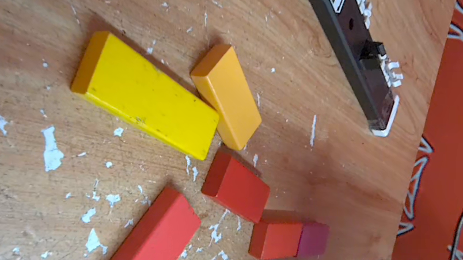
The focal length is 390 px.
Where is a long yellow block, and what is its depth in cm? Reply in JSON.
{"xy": [119, 80], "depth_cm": 18.3}
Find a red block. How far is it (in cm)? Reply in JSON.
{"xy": [154, 245], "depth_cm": 22.0}
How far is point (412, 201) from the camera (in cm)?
71.1
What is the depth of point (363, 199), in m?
0.50
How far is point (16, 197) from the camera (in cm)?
17.2
